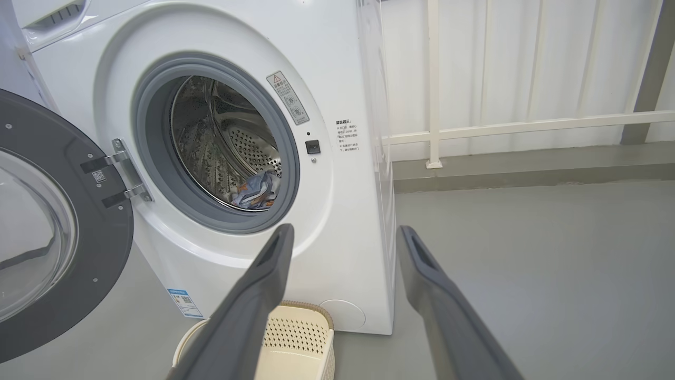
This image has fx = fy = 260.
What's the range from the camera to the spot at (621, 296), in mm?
Maybe 530 millimetres.
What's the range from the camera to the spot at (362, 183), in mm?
Maybe 404 millimetres.
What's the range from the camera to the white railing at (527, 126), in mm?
Maybe 1052 millimetres.
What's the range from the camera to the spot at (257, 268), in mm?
Maybe 76 millimetres.
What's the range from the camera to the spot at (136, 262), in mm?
Maybe 1034 millimetres.
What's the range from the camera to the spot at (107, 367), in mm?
Maybe 599 millimetres.
